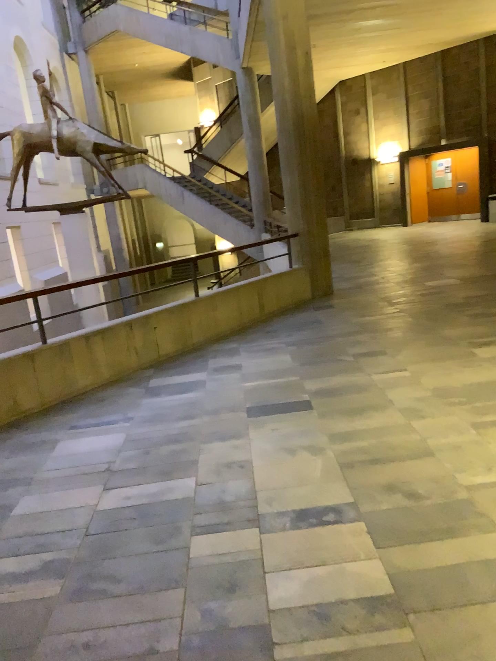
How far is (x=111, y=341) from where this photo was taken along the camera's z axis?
4.88 m

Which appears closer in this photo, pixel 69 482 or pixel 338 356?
pixel 69 482

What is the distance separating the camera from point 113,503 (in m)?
2.76

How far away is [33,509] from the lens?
281cm

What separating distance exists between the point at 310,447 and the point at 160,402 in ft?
4.75

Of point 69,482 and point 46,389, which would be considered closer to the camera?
point 69,482

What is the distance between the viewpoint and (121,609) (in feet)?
6.59

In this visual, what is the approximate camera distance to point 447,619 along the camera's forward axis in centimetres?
178

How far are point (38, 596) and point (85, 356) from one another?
8.92ft

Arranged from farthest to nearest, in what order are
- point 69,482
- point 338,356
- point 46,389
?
point 338,356
point 46,389
point 69,482

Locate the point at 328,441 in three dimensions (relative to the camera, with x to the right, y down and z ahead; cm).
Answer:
(46, 68, 314)

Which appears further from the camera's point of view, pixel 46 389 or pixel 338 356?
pixel 338 356

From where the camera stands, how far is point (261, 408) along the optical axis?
3775mm

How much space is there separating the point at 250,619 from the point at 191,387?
8.57 feet

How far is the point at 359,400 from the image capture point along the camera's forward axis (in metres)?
3.69

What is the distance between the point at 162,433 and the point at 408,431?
152 cm

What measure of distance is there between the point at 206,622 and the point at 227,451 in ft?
4.26

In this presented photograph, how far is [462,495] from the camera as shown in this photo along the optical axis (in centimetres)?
244

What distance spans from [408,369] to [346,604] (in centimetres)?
251

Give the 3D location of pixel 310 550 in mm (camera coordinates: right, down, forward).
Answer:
(254, 912, 2213)

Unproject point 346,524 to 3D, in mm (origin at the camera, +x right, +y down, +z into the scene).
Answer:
(424, 858, 2348)

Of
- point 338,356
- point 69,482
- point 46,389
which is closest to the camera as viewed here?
point 69,482

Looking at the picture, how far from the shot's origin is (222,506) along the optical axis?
261cm
